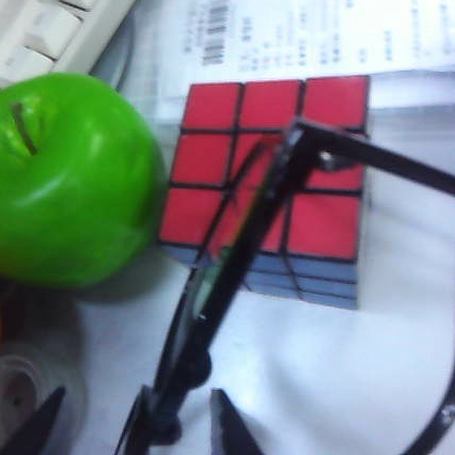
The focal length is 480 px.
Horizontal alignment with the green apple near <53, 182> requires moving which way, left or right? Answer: left
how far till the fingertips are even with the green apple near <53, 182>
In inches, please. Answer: 2.9 in
